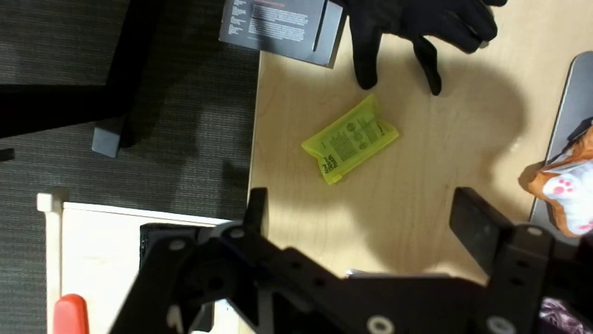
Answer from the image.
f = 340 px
[request] how wide the yellow paper at (359, 133) is? Roughly is fine. Reply in plain English.
[reply] Around 2 inches, I'd say.
[request] Please give distance of the dark box at (291, 28) from the yellow paper at (359, 133). Roughly is fine. Reply in plain English.
[reply] Estimated: 5 inches.
[request] So how long's the yellow paper at (359, 133)? Roughly is fine. Reply in plain English.
[reply] Somewhere around 3 inches.
